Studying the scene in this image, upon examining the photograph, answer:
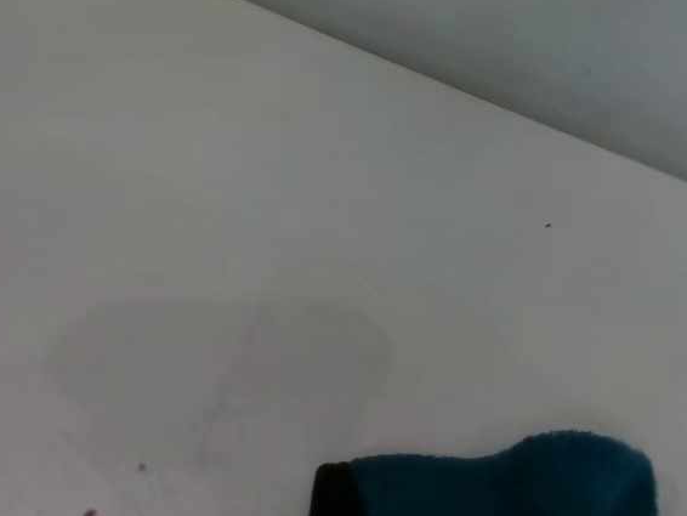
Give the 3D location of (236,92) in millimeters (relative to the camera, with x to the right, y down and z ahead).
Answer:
(-58, -89, 399)

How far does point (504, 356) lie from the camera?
32.7 centimetres

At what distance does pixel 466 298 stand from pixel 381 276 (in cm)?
4.0

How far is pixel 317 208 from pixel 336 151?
4.0cm

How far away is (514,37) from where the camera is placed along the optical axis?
1.373ft

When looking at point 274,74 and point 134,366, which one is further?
point 274,74

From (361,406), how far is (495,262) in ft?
0.324

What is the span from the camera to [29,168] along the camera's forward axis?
1.169 feet

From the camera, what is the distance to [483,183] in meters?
0.377

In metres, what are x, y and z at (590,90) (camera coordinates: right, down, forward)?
(0.143, -0.097, 0.424)

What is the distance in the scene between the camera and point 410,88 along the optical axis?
413 millimetres

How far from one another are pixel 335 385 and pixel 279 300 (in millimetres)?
46

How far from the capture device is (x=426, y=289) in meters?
0.337

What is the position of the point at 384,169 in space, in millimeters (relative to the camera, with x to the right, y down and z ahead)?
(21, -46, 376)

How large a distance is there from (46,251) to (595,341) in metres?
0.248

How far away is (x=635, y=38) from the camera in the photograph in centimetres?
38.6

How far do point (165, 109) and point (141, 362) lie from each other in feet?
0.483

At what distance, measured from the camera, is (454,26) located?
16.93 inches

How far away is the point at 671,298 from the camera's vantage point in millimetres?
356
